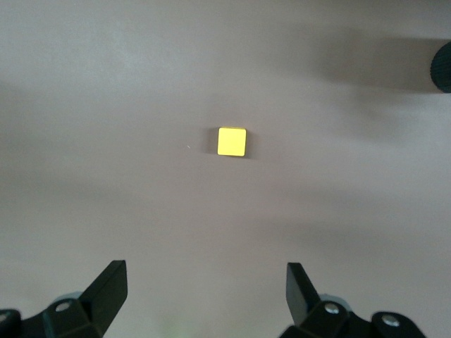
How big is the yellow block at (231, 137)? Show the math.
Physical size: about 5.1 cm
Edge pixels: (231, 155), (232, 127)
Apparent size = sqrt((232 - 231)^2 + (155 - 127)^2) = 28 px
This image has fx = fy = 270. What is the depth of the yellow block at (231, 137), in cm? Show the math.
Depth = focal length * physical size / apparent size = 270 * 5.1 / 28 = 49.2 cm
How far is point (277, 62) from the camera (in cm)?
51.4
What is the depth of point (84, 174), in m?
0.575
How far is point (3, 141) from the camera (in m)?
0.566
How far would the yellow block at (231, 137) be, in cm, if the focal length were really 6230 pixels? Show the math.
Depth = focal length * physical size / apparent size = 6230 * 5.1 / 28 = 1134.7 cm
